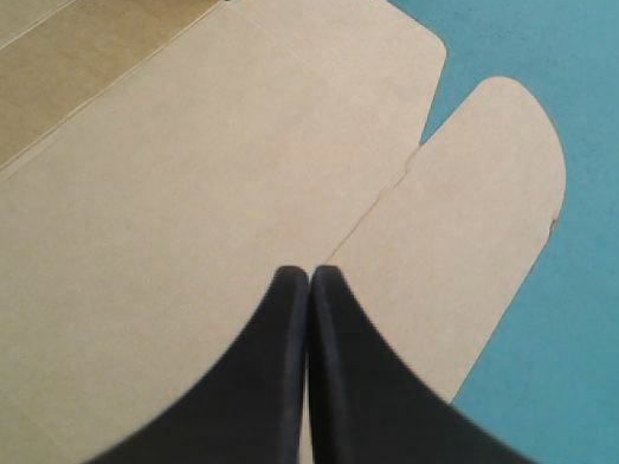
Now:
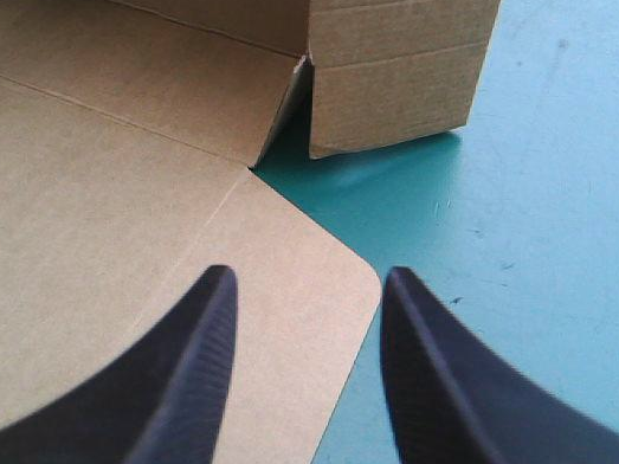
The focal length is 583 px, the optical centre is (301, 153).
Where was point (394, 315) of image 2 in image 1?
on the gripper
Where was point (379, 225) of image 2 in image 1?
hidden
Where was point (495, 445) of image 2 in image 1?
on the gripper
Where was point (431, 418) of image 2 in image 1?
on the gripper
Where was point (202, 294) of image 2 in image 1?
on the gripper
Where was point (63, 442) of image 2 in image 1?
on the gripper
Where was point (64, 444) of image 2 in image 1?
on the gripper
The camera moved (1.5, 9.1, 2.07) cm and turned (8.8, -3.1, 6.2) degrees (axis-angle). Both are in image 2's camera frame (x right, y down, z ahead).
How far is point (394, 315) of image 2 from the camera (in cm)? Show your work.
In image 1: it moves with the camera, so can't triangulate
Estimated depth ≈ 10.4 cm
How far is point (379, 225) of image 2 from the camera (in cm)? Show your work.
In image 1: hidden, so can't triangulate
Estimated depth ≈ 30.7 cm
